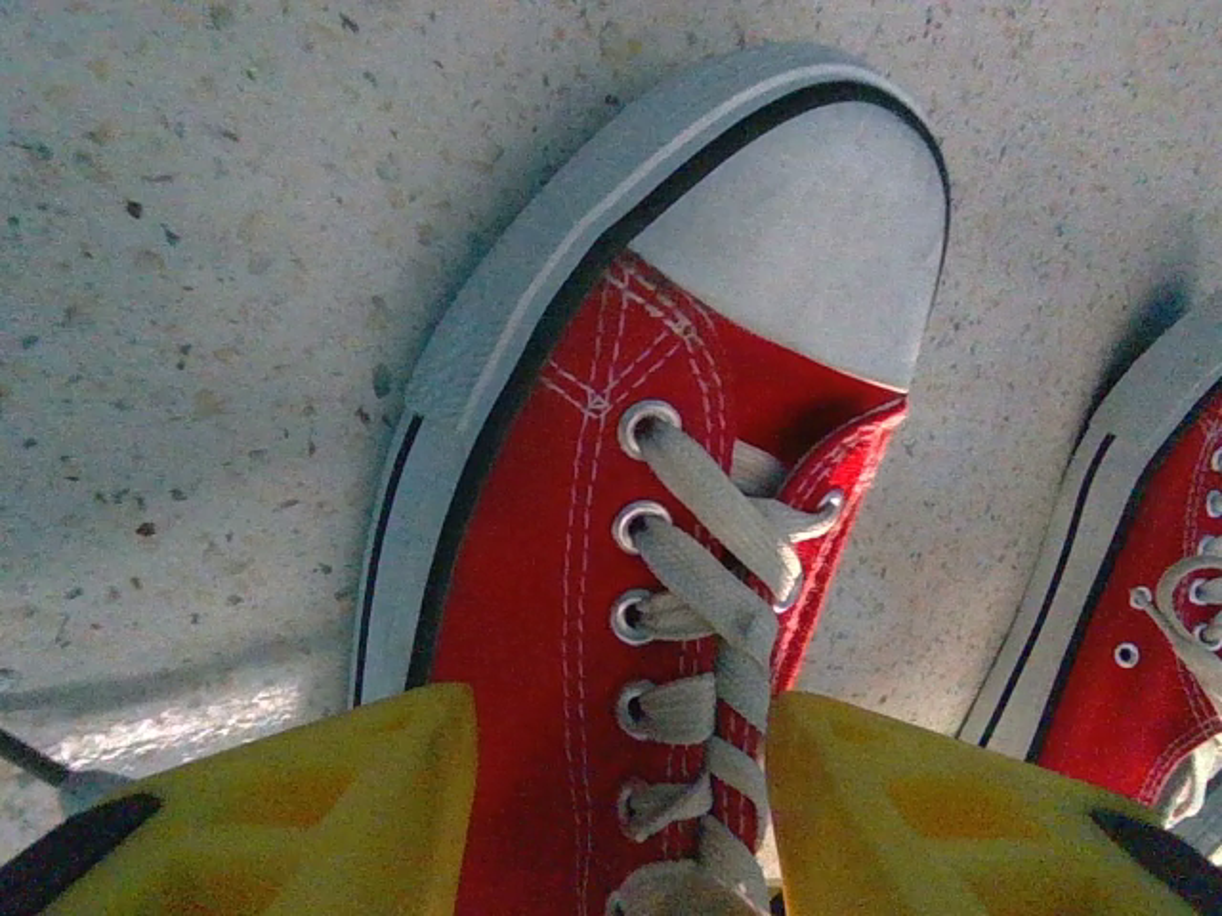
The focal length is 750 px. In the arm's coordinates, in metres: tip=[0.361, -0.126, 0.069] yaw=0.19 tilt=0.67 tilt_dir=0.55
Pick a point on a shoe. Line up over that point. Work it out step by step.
Shoe: at (655, 395)
Going straight down, the gripper lands at: (512, 641)
Gap right in the picture ≈ 0.021 m
Gap up in the picture ≈ 0.037 m
Picture right, in the arm's axes = (cos(yaw), sin(yaw)) = (cos(0.19), sin(0.19)) = (0.982, 0.189)
Picture up, in the arm's axes = (-sin(yaw), cos(yaw)) = (-0.189, 0.982)
Move = gap right · picture right + gap up · picture up = 0.021 · (0.982, 0.189) + 0.037 · (-0.189, 0.982) = (0.014, 0.040) m
New position = tip + move = (0.361, -0.126) + (0.014, 0.040) = (0.375, -0.086) m
Length of the move = √(0.014² + 0.040²) = 0.042 m
Lined up before moving (within 0.02 m)? 0.042 ≥ 0.02, so no
